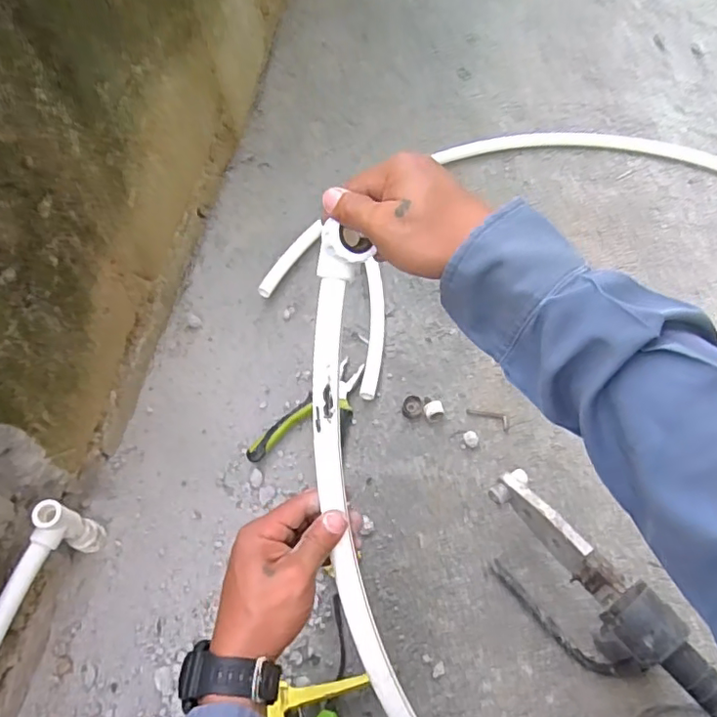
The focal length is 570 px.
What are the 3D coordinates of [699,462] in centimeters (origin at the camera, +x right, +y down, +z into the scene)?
(17.0, 5.2, 28.3)

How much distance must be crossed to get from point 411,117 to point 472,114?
0.362 ft

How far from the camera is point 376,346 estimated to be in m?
0.79

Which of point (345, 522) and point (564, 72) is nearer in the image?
point (345, 522)

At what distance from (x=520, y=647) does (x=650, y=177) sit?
0.77m

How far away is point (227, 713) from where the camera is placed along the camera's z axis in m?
0.35

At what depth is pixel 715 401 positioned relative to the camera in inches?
11.02

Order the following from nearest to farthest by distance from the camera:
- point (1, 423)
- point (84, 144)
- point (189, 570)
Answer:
point (1, 423), point (84, 144), point (189, 570)

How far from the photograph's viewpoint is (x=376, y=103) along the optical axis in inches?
41.33

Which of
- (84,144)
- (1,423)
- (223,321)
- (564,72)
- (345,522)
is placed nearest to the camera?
(345,522)

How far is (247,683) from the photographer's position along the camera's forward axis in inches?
14.34

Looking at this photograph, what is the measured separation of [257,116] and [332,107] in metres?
0.14

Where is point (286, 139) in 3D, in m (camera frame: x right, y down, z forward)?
(-0.127, -0.388, 1.005)

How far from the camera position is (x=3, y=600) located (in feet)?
1.81

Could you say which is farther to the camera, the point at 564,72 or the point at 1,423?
the point at 564,72

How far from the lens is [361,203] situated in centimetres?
36.8

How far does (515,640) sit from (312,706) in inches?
9.06

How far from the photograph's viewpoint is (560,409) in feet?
1.15

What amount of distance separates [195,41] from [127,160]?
0.839ft

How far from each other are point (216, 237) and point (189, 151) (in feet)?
0.45

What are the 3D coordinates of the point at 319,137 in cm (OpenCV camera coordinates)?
(-6.8, -39.3, 100.8)

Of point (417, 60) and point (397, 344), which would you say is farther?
point (417, 60)

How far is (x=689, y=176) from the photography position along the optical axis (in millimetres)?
950
